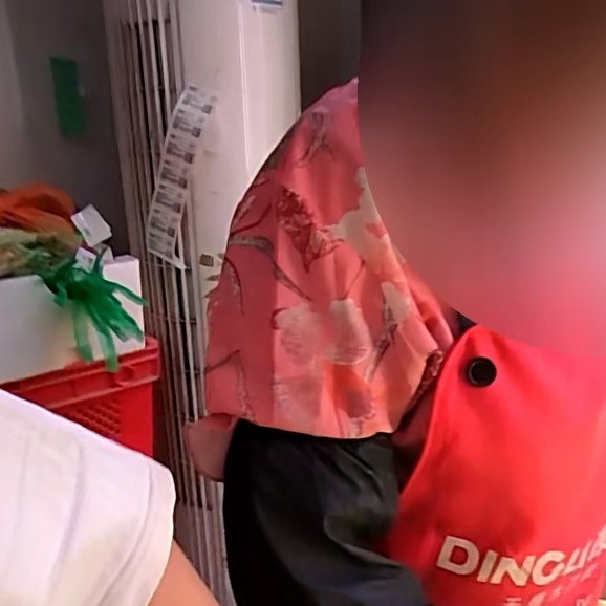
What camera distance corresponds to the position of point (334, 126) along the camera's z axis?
0.384 meters

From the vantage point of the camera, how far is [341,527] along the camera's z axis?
38.8 cm

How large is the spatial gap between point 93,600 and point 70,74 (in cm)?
121.7

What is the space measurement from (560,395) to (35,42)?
1.253 m

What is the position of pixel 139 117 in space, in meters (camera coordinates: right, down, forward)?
(-0.279, -0.317, 1.042)

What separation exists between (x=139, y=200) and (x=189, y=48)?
33.5 centimetres

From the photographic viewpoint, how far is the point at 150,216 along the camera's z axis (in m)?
1.040

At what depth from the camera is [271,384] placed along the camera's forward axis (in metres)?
0.377

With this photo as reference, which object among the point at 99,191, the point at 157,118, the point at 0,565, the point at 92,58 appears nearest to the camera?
the point at 0,565

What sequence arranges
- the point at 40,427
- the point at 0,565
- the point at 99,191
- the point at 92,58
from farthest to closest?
the point at 99,191, the point at 92,58, the point at 40,427, the point at 0,565

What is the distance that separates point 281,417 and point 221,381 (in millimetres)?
52

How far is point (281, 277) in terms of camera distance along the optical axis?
0.373 meters

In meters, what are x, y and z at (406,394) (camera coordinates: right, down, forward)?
(0.067, 0.059, 0.392)

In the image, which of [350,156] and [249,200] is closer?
[350,156]

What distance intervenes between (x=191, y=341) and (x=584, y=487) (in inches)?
31.81

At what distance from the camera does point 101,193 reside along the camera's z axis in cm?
135.1

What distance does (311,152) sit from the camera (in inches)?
15.03

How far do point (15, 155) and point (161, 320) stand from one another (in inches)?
22.54

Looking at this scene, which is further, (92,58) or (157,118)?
(92,58)

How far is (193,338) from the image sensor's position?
3.696ft

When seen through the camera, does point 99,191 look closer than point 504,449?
No

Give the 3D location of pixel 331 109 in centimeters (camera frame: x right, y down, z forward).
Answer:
(1.8, -12.3, 38.7)

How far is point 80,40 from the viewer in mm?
1152
